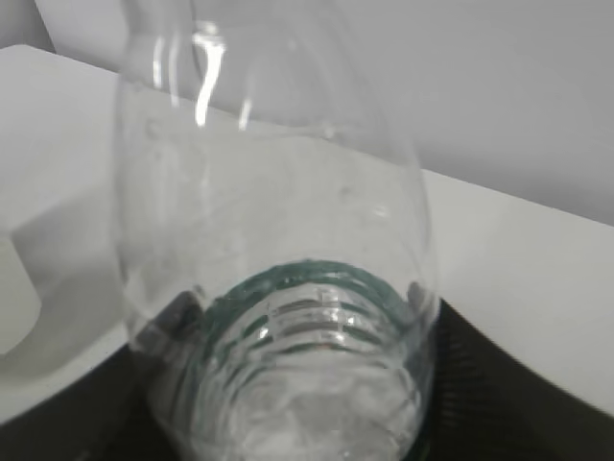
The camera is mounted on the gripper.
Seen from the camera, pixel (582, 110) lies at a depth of 11 inches.
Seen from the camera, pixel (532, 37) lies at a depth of 11 inches.
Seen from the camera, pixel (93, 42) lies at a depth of 24 inches.
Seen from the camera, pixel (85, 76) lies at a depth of 23 inches.
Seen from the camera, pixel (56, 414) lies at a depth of 3 inches.
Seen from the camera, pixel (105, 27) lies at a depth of 23 inches.
